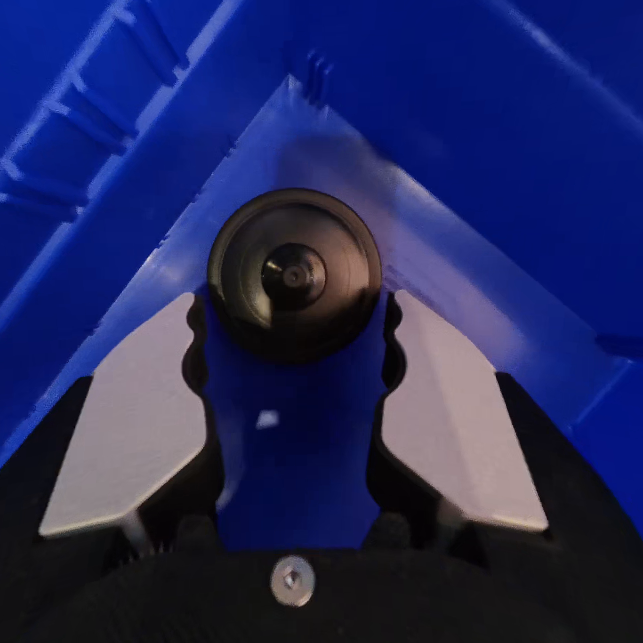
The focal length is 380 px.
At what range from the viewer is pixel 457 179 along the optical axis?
13.7 centimetres

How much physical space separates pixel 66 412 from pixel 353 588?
66mm

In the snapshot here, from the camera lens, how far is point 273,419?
0.160 meters

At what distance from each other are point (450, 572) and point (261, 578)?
0.025 meters

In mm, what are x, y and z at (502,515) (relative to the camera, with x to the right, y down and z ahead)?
(29, 32, 64)

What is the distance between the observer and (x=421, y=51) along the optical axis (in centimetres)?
10.0

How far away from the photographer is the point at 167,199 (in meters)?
0.133

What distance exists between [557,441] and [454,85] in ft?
0.297

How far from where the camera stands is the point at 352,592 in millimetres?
50

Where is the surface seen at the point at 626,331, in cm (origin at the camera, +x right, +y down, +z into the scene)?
(11.4, 0.3, 15.1)

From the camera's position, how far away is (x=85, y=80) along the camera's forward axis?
0.256 feet

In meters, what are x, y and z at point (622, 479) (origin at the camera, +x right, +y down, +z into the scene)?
(0.104, 0.055, 0.140)

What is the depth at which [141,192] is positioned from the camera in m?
0.118

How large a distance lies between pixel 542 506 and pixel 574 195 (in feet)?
0.279

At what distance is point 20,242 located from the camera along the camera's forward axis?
0.303 ft

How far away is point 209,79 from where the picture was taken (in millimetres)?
110
